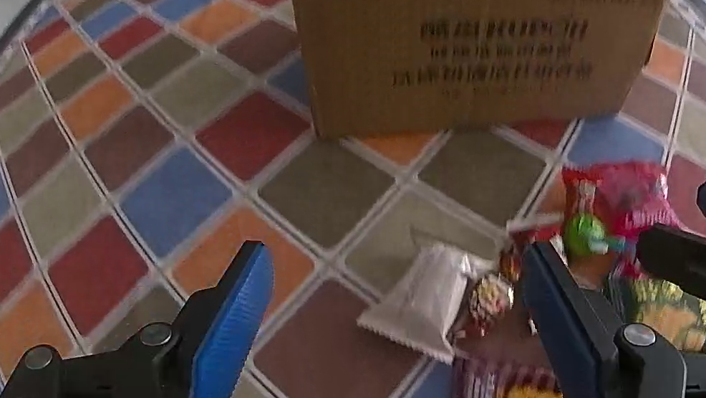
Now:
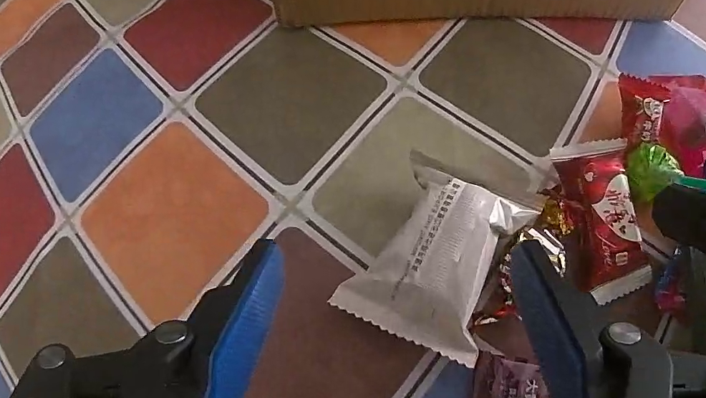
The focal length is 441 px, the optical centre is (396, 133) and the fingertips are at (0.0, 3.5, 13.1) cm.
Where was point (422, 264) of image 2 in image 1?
[415, 297]
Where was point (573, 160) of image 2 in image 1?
[525, 230]
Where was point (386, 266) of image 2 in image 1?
[392, 300]
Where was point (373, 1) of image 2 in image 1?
[385, 119]
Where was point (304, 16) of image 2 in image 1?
[336, 131]
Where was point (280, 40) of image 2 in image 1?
[318, 150]
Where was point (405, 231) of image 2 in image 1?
[405, 277]
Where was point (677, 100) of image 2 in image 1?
[611, 181]
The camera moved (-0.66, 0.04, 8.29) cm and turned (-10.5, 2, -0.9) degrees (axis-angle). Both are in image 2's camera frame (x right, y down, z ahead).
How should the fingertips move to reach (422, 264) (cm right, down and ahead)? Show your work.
Same point in image 1: (415, 297)
Lens distortion: too large to triangulate
Estimated depth ≈ 12.8 cm
Right of the camera = (x − centre x) × depth / focal length = (422 − 396) × 12.8 / 441 = 0.8 cm
Down from the camera = (y − centre y) × depth / focal length = (264 − 133) × 12.8 / 441 = 3.8 cm
From the fingertips = (right, down, depth) − fingertips = (0.8, 3.8, 12.8) − (0.0, 3.5, 13.1) = (0.8, 0.3, -0.3) cm
Between the fingers? yes
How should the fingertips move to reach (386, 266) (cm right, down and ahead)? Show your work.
Same point in image 1: (392, 300)
Lens distortion: too large to triangulate
Estimated depth ≈ 13.3 cm
Right of the camera = (x − centre x) × depth / focal length = (386 − 396) × 13.3 / 441 = -0.3 cm
Down from the camera = (y − centre y) × depth / focal length = (266 − 133) × 13.3 / 441 = 4.0 cm
From the fingertips = (right, down, depth) − fingertips = (-0.3, 4.0, 13.3) − (0.0, 3.5, 13.1) = (-0.3, 0.5, 0.2) cm
Between the fingers? yes
